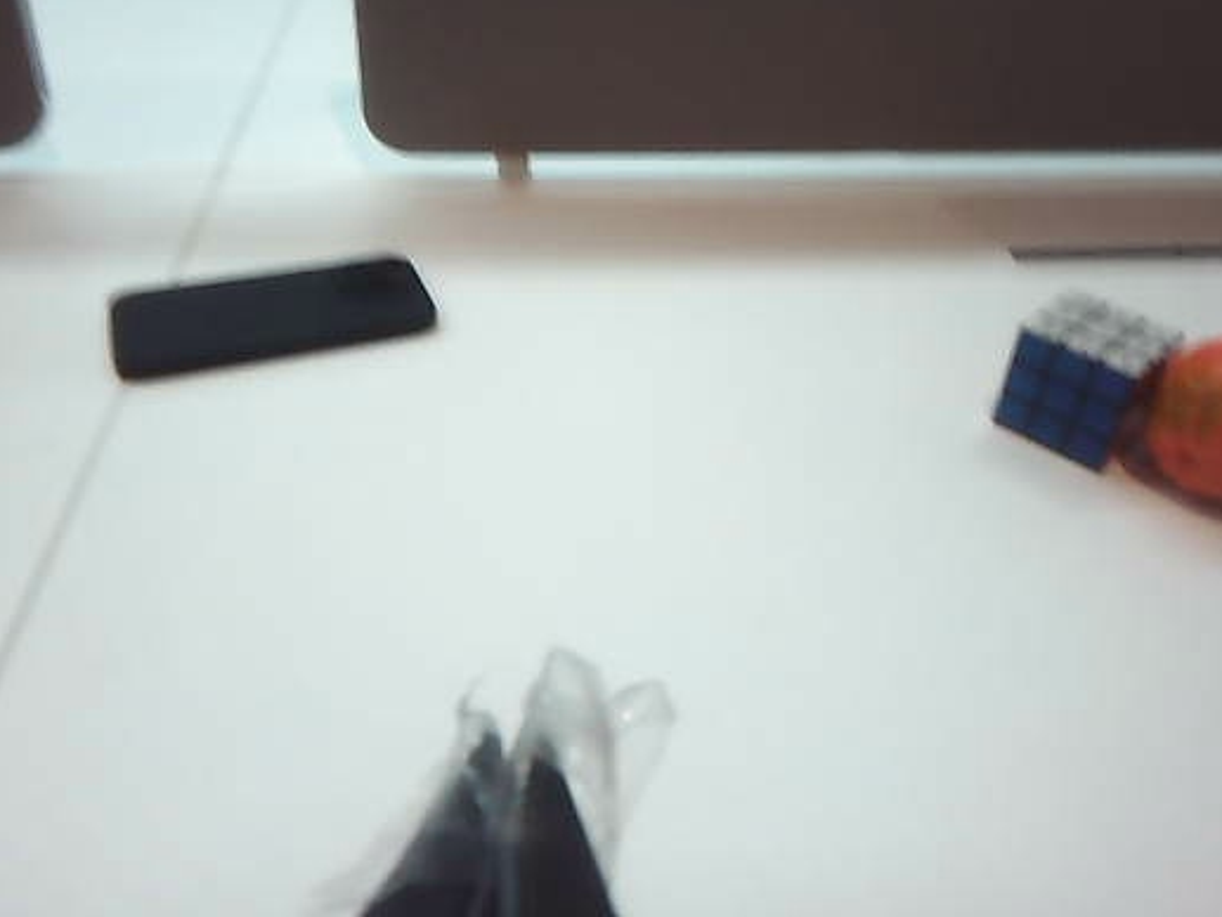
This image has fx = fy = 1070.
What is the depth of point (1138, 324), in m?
0.52
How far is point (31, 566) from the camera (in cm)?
42.9
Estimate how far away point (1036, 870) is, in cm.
33.9
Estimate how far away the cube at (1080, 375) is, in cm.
51.8
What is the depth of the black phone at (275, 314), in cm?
54.2
